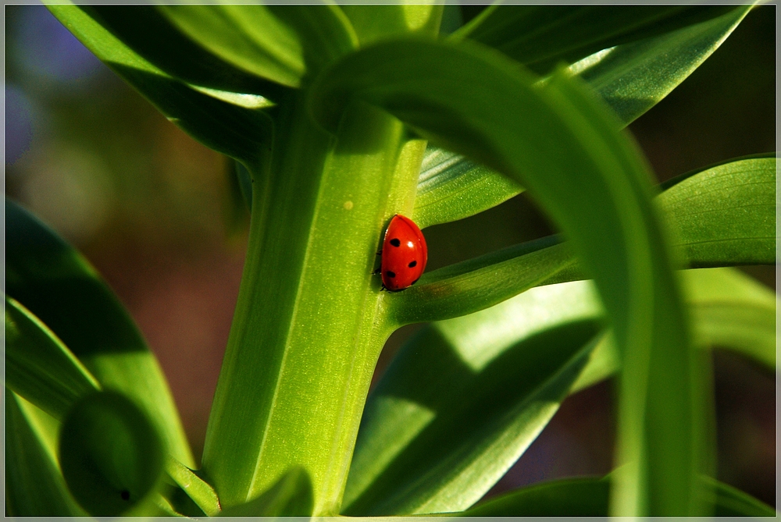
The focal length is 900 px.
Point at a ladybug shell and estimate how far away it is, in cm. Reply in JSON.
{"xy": [403, 253], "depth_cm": 10.3}
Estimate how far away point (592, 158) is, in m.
0.061
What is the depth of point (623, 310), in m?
0.059
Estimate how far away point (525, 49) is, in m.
0.085
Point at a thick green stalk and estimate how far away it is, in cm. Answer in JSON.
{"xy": [309, 306], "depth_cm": 8.7}
